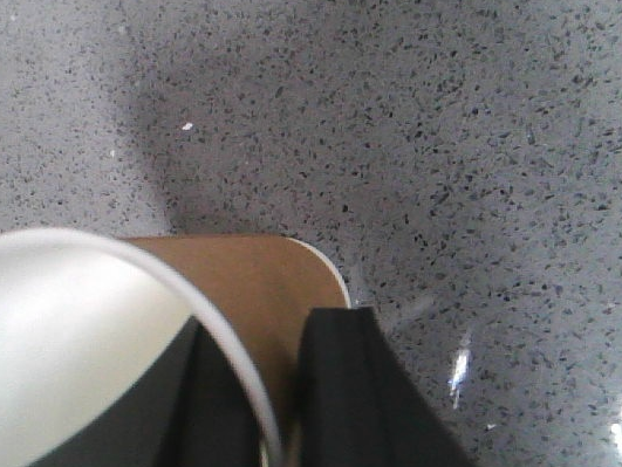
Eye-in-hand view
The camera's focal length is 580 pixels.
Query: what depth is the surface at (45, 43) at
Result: It's about 10.7 inches away.
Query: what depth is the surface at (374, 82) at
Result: It's about 8.7 inches away.
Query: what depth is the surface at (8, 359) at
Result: It's about 5.6 inches away.
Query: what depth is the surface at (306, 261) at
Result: It's about 7.3 inches away.
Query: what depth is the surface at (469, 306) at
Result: It's about 8.5 inches away.
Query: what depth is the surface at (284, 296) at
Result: It's about 5.0 inches away.
